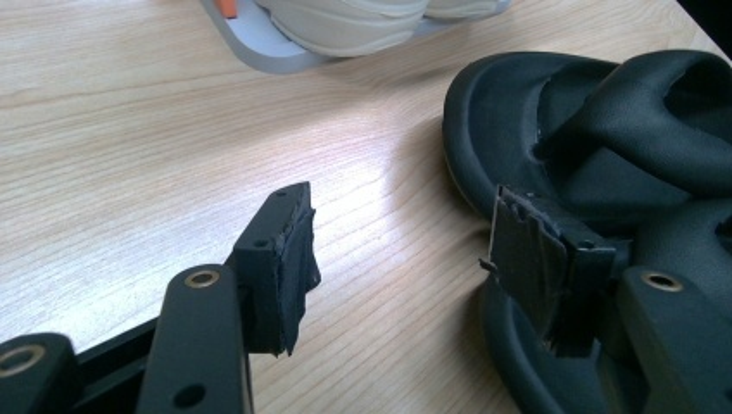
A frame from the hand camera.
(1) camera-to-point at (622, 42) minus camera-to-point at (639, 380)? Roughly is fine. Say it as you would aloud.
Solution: Thirty centimetres
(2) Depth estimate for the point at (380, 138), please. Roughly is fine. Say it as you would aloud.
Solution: Twenty-one centimetres
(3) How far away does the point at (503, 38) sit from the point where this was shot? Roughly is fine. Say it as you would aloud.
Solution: Twenty-nine centimetres
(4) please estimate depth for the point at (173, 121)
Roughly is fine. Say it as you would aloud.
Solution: Seventeen centimetres
